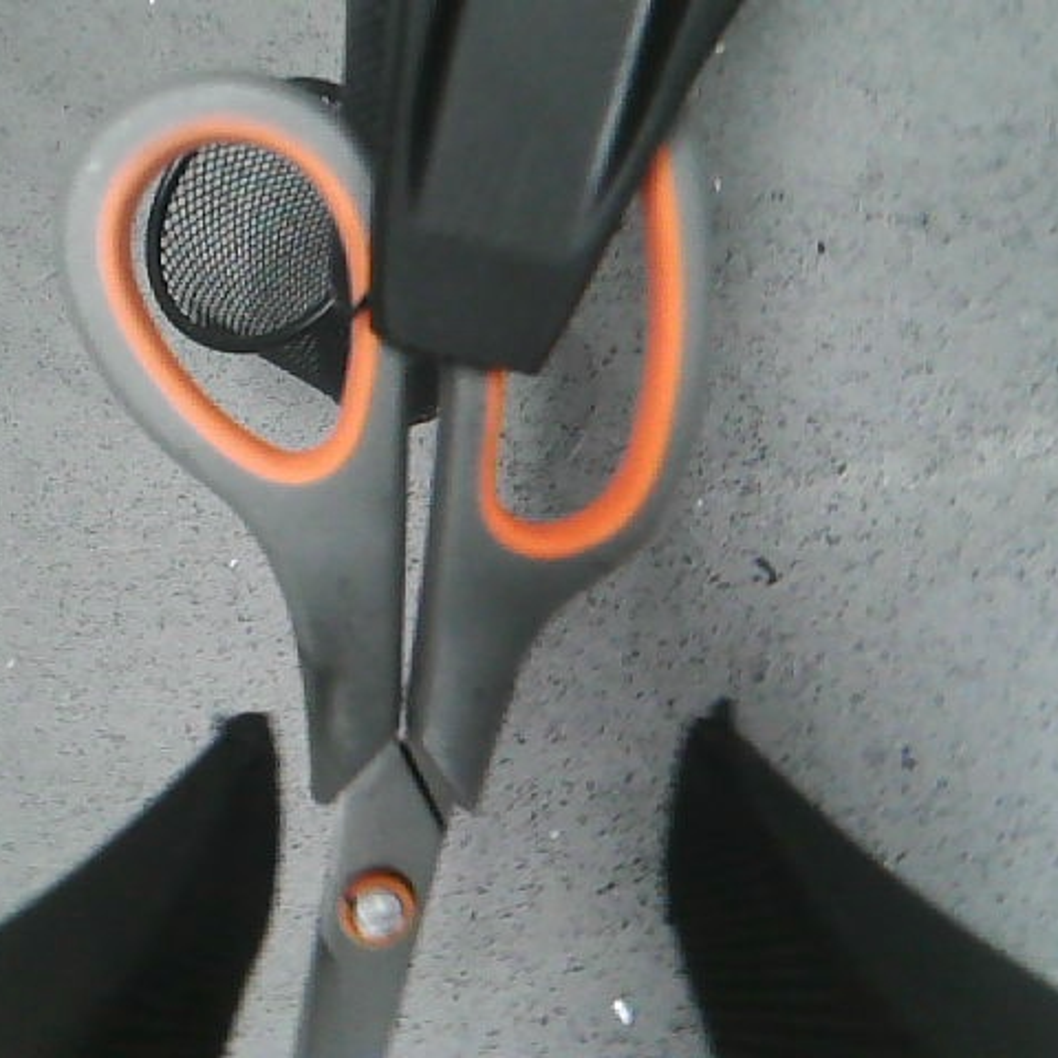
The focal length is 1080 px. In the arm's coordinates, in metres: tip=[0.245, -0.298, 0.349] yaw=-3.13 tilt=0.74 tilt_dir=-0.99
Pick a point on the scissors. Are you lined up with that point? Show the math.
Scissors: pixel (349, 640)
Going straight down, the gripper lands at: (796, 779)
Error right in the image: about -0.021 m
Error up in the image: about 0.017 m
Image right, in the arm's axes = (cos(yaw), sin(yaw)) = (cos(-3.13), sin(-3.13)) = (-1.000, -0.012)
Image up, in the arm's axes = (-sin(yaw), cos(yaw)) = (0.012, -1.000)
Move = error right * image right + error up * image up = -0.021 * (-1.000, -0.012) + 0.017 * (0.012, -1.000) = (0.021, -0.017) m
Goal = tip + move = (0.245, -0.298) + (0.021, -0.017) = (0.266, -0.315) m
Length of the move = sqrt(0.021^2 + (-0.017)^2) = 0.027 m
Lined up (within 0.02 m)? 0.027 >= 0.02, so no
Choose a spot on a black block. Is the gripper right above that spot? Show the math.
Black block: pixel (514, 177)
Going straight down, the gripper lands at: (796, 779)
Error right in the image: about 0.010 m, after correcting for the viewing angle (in raw pixels, the point is left of the landing spot)
Error up in the image: about 0.062 m
Image right, in the arm's axes = (cos(yaw), sin(yaw)) = (cos(-3.13), sin(-3.13)) = (-1.000, -0.012)
Image up, in the arm's axes = (-sin(yaw), cos(yaw)) = (0.012, -1.000)
Move = error right * image right + error up * image up = 0.010 * (-1.000, -0.012) + 0.062 * (0.012, -1.000) = (-0.009, -0.062) m
Goal = tip + move = (0.245, -0.298) + (-0.009, -0.062) = (0.236, -0.360) m
Length of the move = sqrt((-0.009)^2 + (-0.062)^2) = 0.063 m
Lined up (within 0.02 m)? 0.063 >= 0.02, so no
